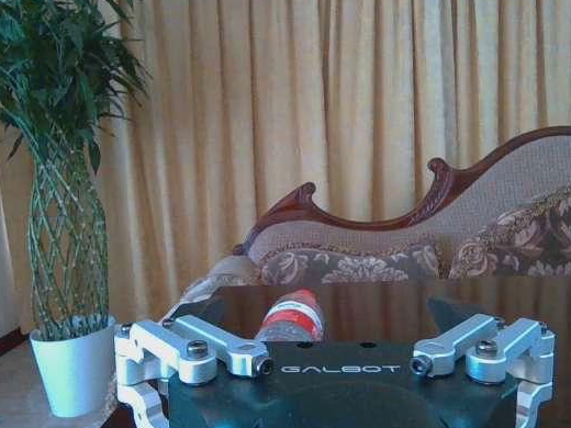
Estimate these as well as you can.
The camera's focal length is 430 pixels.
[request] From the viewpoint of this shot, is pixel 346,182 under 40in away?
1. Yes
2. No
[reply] 2
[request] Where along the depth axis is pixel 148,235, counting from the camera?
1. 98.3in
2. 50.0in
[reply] 1
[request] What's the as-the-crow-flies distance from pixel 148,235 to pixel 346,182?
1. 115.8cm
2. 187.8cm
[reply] 1
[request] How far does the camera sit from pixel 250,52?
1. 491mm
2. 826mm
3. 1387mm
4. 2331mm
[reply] 4
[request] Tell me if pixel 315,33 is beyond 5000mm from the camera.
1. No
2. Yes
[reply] 1
